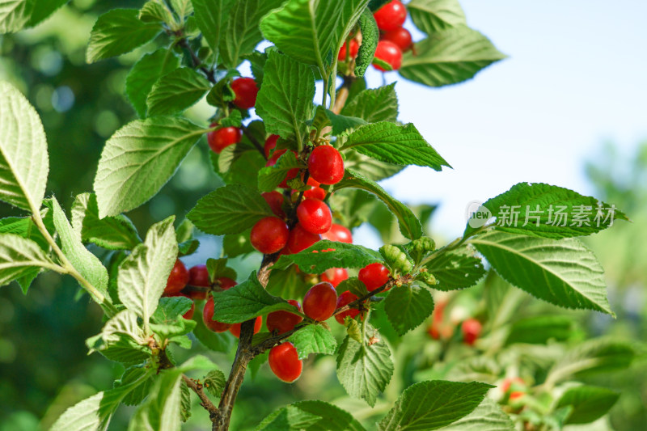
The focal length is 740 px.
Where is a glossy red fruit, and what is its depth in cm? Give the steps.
Pixel: (285, 362)
Endpoints: (278, 345), (293, 381)
Span in the image = sqrt((293 - 278)**2 + (381 - 345)**2) = 39 px
Real span ~ 1.3 cm
Distance from the camera = focal length * real span / span in the image = 740 * 1.3 / 39 = 24.7 cm
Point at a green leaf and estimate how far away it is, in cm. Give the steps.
Pixel: (549, 212)
Endpoints: (468, 223), (625, 215)
Span in the image = sqrt((625 - 468)**2 + (223 - 215)**2) = 157 px
Real span ~ 4.9 cm
Distance from the camera = focal length * real span / span in the image = 740 * 4.9 / 157 = 23.1 cm
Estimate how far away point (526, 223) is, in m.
0.23
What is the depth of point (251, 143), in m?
0.29
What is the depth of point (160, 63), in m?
0.31
